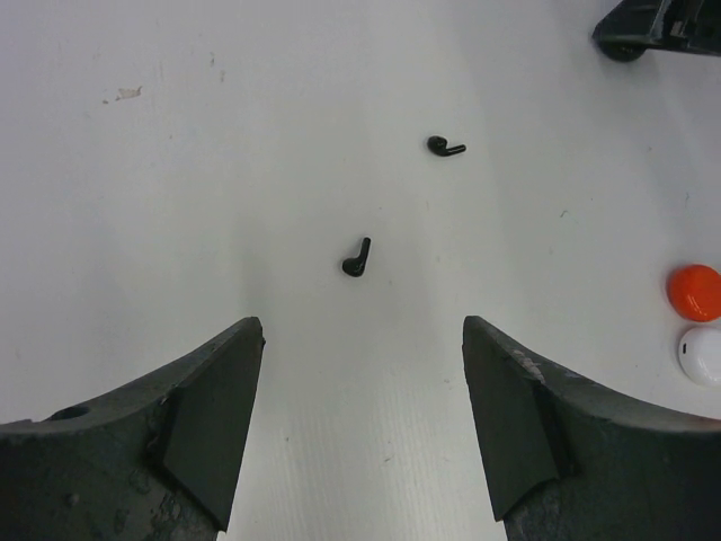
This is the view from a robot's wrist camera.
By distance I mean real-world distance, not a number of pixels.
Give me the direct distance from point [302, 393] to point [316, 352]. 1.1 in.
Are the camera and point [607, 398] less than 2 in apart? No.
depth of point [106, 24] 12.7 in.
Who's closer to the camera, point [316, 352] or point [623, 33]? Point [316, 352].
What is the depth value of point [302, 393]? 11.5 in.
For point [228, 405] and point [201, 249], which is farther from the camera? Point [201, 249].
What is the Euclidean distance between point [623, 33] and point [607, 398]? 16.6 in.
